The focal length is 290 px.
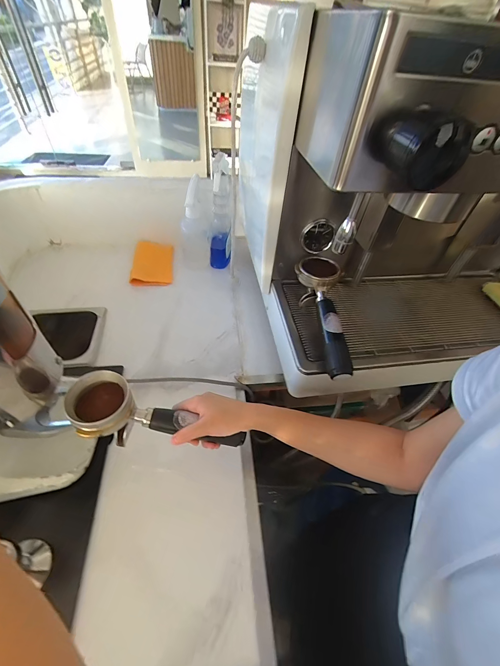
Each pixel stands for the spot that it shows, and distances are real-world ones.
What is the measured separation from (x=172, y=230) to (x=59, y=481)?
60.1 centimetres

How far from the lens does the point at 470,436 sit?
0.217 metres

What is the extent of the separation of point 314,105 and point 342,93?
0.057 meters

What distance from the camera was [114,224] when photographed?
72.6 cm

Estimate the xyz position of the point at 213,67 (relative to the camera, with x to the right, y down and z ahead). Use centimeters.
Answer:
(-24.3, -174.7, 188.9)

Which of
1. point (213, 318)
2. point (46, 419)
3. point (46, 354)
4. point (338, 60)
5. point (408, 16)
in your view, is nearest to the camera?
point (408, 16)

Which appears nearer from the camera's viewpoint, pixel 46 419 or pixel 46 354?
pixel 46 354

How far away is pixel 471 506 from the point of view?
0.195 meters

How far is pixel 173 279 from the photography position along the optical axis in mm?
682

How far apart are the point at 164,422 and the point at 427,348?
1.369 ft

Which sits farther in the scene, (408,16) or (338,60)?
(338,60)

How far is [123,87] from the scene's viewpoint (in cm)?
212.6

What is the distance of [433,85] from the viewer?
21.7cm

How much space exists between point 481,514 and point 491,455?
0.038 meters

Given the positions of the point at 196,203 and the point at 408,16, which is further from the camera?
the point at 196,203

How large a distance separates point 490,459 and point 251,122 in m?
0.585

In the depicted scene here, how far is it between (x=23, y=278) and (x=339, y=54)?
2.628 ft

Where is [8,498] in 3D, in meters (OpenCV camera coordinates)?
(-0.303, 0.207, 0.360)

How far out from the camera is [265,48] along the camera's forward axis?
1.265 feet

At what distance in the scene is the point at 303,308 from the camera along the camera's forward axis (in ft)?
1.617

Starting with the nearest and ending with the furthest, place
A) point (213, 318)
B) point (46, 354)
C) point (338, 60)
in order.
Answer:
point (338, 60), point (46, 354), point (213, 318)

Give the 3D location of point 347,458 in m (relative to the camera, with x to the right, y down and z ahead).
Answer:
(0.119, 0.154, 0.351)

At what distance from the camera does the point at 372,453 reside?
0.340 m
